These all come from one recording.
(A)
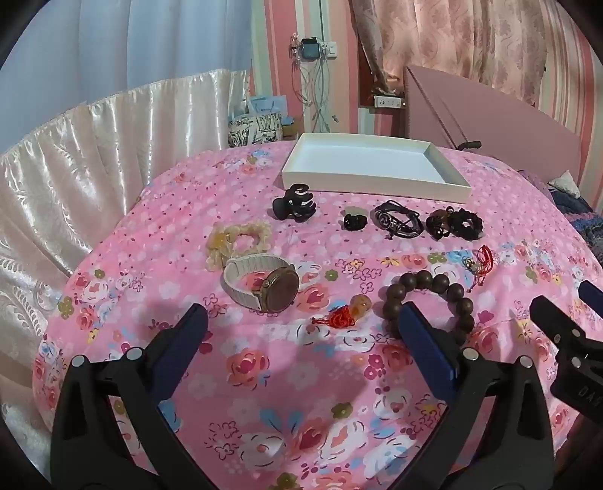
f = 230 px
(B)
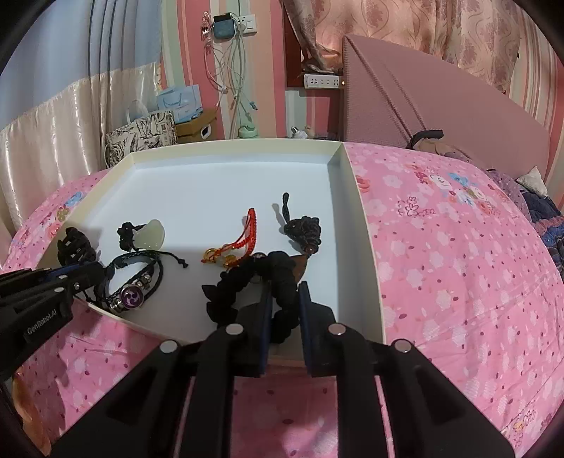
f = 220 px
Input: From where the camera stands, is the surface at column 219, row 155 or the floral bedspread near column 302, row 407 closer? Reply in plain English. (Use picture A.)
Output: Comparing the surface at column 219, row 155 and the floral bedspread near column 302, row 407, the smaller distance from the camera belongs to the floral bedspread near column 302, row 407.
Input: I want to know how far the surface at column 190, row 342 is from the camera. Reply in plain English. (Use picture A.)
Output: The surface at column 190, row 342 has a depth from the camera of 3.2 in.
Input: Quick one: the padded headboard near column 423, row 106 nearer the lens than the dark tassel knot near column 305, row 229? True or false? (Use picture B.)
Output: false
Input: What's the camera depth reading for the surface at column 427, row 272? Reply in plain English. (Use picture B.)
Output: Seen from the camera, the surface at column 427, row 272 lies at a depth of 5.7 in.
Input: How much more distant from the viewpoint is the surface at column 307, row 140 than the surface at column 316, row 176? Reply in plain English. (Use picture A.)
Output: The depth of the surface at column 307, row 140 exceeds that of the surface at column 316, row 176 by 7.1 in.
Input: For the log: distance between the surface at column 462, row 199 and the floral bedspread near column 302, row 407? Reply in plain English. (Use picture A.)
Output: The distance of the surface at column 462, row 199 from the floral bedspread near column 302, row 407 is about 15.1 in.
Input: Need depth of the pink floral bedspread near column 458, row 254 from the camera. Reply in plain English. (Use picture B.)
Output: In camera coordinates, the pink floral bedspread near column 458, row 254 has a depth of 5.9 in.
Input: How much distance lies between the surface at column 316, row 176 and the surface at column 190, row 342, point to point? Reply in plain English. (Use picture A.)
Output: The estimated distance from the surface at column 190, row 342 to the surface at column 316, row 176 is 12.4 in.
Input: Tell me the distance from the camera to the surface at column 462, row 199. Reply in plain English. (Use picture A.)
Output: The scene depth at the surface at column 462, row 199 is 12.8 in.
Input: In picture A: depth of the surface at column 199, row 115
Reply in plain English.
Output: In camera coordinates, the surface at column 199, row 115 has a depth of 22.4 in.
